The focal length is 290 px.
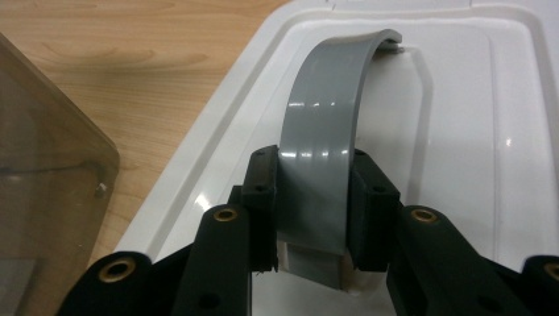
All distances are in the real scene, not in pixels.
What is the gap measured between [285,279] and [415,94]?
0.386 feet

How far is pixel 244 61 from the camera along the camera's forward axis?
0.646ft

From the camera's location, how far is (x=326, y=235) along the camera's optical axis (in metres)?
0.09

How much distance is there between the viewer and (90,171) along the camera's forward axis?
0.17 m

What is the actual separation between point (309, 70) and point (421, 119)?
7.7 cm

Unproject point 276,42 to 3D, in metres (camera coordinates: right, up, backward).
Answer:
(-0.001, 0.082, -0.201)

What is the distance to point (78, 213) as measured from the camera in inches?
6.40

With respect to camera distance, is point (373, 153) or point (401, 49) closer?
point (373, 153)

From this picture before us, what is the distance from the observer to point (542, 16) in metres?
0.16

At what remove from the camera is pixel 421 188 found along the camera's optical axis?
0.422 ft

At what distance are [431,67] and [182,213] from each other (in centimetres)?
15.8

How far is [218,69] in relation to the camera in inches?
7.87

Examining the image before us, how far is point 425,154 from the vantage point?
0.14 metres

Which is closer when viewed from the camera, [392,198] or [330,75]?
[392,198]

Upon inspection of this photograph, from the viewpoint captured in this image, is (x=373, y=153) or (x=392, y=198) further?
(x=373, y=153)

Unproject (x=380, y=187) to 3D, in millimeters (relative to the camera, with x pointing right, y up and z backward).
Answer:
(27, -8, -77)

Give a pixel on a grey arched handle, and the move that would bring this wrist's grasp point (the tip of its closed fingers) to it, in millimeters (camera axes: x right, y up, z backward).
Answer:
[330, 119], offset (7, 21, 21)

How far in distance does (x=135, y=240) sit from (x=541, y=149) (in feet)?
0.64
